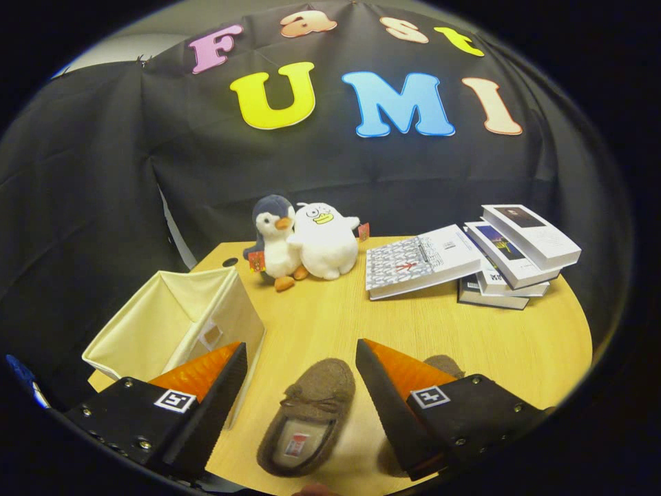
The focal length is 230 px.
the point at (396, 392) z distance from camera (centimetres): 8
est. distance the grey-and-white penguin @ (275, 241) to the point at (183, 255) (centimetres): 77
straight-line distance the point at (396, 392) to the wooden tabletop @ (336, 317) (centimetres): 35
